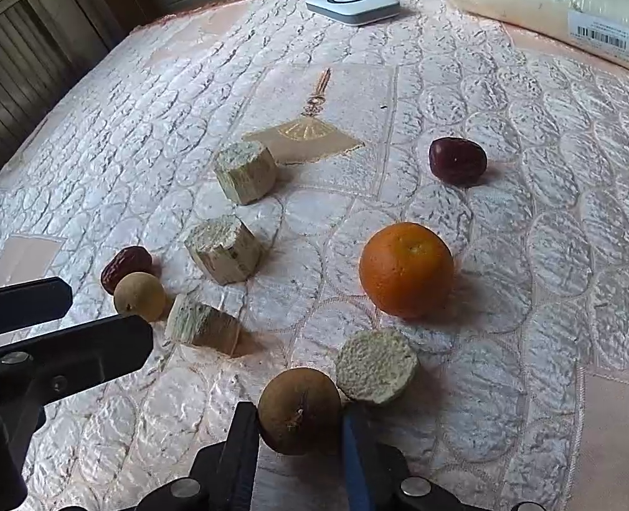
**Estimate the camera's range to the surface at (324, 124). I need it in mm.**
222 mm.

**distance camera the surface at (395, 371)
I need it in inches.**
4.6 in.

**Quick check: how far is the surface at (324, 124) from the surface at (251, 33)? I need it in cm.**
20.7 cm.

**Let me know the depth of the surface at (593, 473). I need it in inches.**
3.5 in.

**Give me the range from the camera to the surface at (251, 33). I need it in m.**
0.345 m.

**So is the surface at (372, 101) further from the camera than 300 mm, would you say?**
No.

